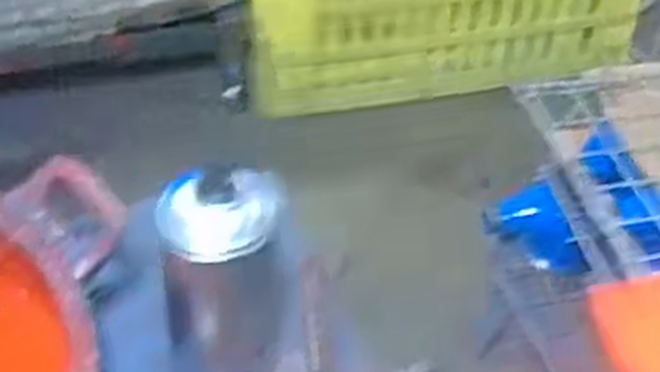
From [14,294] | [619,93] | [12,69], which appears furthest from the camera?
[12,69]

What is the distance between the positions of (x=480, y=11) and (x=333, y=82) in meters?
0.191

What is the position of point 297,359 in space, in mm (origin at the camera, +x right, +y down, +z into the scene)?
(-21, 112, 685)

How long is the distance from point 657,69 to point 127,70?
2.009 ft

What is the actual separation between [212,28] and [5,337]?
0.602 metres

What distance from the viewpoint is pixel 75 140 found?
1.212 meters

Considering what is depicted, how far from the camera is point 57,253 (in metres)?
0.614

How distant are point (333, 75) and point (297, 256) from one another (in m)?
0.519

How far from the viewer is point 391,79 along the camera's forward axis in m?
1.253

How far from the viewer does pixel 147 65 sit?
1.206 metres

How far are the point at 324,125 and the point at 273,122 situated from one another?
0.059 metres

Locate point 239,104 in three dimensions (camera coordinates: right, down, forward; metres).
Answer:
(-0.102, -0.092, 1.219)

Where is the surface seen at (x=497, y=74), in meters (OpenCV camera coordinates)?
(0.203, -0.136, 1.275)

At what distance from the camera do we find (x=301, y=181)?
123.3cm

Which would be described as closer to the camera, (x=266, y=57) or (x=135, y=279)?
(x=135, y=279)

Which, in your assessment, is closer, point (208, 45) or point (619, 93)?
point (619, 93)

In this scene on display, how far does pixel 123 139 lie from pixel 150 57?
0.102m

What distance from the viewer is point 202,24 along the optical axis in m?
1.190

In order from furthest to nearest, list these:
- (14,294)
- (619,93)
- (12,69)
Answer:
1. (12,69)
2. (619,93)
3. (14,294)

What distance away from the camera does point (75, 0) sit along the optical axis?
1.223 m

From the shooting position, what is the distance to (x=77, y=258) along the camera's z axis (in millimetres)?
618

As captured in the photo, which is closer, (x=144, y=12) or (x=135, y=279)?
(x=135, y=279)

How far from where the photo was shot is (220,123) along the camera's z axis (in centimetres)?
123.0
